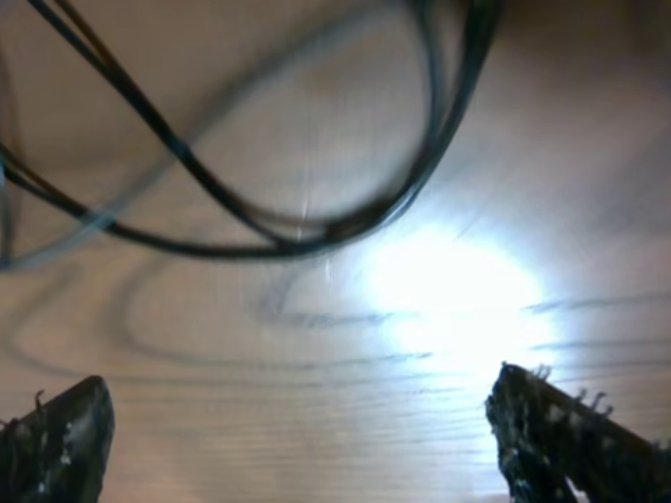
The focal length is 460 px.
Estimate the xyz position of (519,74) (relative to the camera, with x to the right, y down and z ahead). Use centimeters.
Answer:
(5.5, -5.3, 14.1)

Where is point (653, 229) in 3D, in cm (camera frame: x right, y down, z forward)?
(10.0, -0.7, 15.3)

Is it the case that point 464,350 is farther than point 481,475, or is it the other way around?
point 481,475

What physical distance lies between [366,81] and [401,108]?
0.57 inches

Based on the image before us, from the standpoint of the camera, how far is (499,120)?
0.148m

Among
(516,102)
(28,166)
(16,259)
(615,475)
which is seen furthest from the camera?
(16,259)

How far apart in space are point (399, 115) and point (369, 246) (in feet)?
0.166

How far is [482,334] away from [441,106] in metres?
0.089

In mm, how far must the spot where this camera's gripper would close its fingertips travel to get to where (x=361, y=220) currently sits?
94

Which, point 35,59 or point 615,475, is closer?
point 615,475

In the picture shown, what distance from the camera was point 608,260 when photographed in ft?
0.525

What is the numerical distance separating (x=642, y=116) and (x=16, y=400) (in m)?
0.373

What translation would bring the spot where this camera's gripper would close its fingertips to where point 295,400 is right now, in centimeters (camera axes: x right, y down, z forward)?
(-1.1, 3.9, 13.0)

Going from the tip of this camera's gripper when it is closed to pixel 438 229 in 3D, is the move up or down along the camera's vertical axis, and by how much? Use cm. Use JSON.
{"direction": "up", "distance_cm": 4.2}

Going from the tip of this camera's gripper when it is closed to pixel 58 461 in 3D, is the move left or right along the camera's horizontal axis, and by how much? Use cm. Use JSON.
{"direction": "left", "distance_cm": 3.8}

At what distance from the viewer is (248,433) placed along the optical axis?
0.245 m

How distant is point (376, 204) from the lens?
17.0 centimetres

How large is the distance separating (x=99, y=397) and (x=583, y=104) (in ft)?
0.496

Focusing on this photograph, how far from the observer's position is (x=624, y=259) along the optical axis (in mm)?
158

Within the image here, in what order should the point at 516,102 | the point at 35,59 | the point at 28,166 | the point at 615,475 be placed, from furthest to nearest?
the point at 28,166
the point at 35,59
the point at 516,102
the point at 615,475

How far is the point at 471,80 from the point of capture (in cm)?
14.4

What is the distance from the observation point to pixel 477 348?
18.7cm

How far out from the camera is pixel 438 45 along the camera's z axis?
0.466ft

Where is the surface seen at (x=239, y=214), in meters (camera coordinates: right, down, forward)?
(-0.040, -0.015, 0.185)

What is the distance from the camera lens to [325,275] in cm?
18.9

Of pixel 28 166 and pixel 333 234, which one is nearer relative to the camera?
pixel 333 234

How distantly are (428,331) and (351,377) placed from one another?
1.75 inches
